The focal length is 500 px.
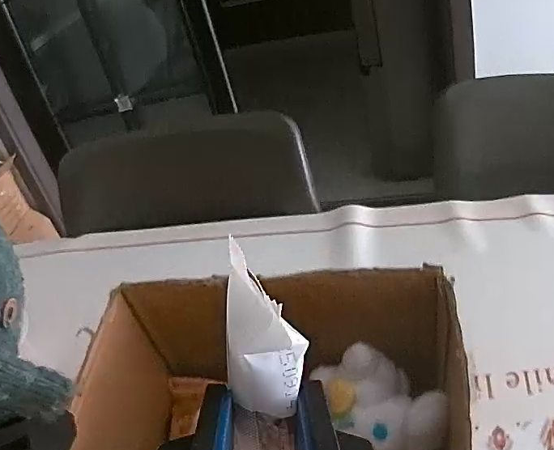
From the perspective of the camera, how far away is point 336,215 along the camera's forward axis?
1.986 feet

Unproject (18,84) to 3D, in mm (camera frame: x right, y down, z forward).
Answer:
(-906, -516, 1552)

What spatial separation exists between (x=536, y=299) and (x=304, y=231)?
279 mm

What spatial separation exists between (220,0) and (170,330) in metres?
3.077

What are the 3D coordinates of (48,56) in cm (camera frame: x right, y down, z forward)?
(-76.7, -58.9, 150.4)

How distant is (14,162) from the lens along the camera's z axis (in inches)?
64.78

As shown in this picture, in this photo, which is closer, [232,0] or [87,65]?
[87,65]

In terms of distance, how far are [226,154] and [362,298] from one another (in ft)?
1.154

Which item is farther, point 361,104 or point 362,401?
point 361,104

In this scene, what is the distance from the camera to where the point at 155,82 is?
5.046 ft

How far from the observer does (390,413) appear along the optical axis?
0.995 ft

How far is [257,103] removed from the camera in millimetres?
2553

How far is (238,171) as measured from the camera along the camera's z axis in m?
0.628

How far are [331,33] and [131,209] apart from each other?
2759mm

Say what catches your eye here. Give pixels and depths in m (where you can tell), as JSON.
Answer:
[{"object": "white plush toy", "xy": [384, 408], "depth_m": 0.308}, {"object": "white strip", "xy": [267, 376], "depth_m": 0.107}, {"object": "box", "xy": [449, 343]}]

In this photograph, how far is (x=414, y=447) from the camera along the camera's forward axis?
28.2 centimetres

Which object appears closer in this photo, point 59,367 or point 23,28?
point 59,367

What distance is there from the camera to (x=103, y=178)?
66.7 cm
